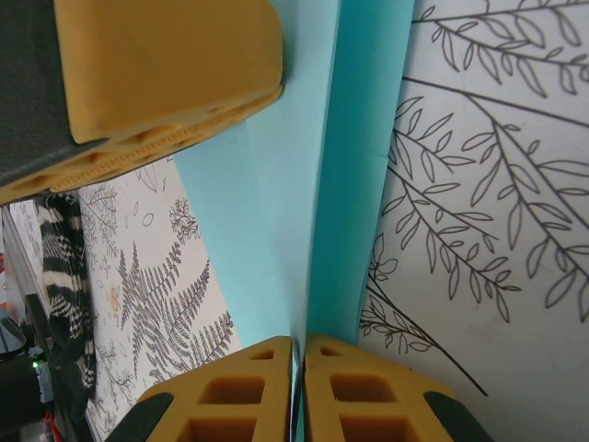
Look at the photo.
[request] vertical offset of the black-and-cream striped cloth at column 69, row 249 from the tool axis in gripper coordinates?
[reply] 4.8 centimeters down
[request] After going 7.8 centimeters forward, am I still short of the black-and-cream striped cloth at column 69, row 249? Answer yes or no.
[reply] yes
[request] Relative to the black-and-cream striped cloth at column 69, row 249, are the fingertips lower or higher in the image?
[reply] lower
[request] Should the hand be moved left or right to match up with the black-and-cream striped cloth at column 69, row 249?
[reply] left
